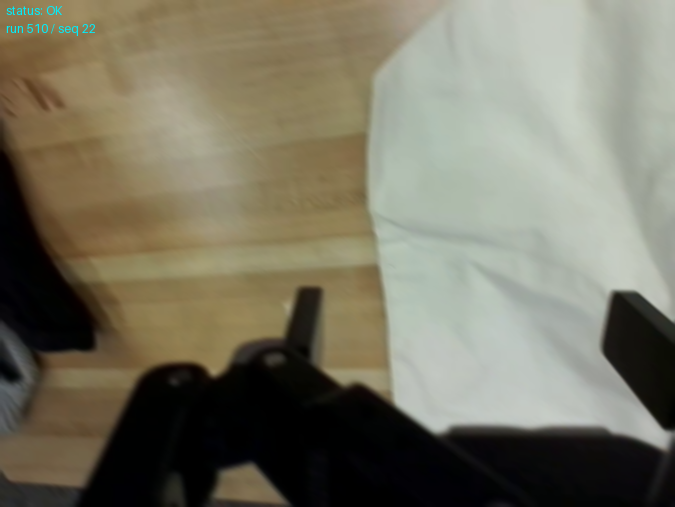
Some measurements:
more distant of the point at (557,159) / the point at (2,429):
the point at (2,429)
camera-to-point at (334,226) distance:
15.8 in
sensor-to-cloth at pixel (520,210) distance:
13.9 in
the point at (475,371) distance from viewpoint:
17.0 in
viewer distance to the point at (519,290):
15.1 in
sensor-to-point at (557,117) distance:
12.5 in
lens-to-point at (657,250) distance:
13.4 in
